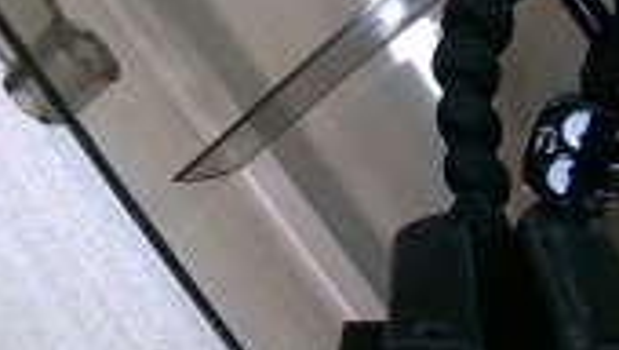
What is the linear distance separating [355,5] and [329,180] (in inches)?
1.20

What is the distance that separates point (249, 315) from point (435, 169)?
0.04m

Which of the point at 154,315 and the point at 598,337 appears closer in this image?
the point at 598,337

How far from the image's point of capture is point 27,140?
14.9cm

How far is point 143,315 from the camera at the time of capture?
0.471 ft

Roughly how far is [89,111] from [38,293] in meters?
0.05

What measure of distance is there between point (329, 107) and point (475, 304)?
2.64 inches

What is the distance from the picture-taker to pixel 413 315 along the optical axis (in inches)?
2.98

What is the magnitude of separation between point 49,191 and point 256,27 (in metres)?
0.05

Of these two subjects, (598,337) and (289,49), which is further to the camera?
(289,49)

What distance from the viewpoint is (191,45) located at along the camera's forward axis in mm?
144

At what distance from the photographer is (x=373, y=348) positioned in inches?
3.29

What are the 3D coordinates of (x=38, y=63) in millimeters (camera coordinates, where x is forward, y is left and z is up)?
(106, 34, 14)

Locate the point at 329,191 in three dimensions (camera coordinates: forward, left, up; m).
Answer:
(0.138, -0.004, -0.003)

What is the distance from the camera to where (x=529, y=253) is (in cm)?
8.7

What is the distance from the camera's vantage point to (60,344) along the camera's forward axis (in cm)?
14.6

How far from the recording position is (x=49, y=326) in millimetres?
147

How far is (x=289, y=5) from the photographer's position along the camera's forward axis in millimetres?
140

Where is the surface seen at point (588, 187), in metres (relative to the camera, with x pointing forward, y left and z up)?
(0.088, -0.032, -0.001)

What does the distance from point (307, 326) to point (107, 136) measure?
50 mm
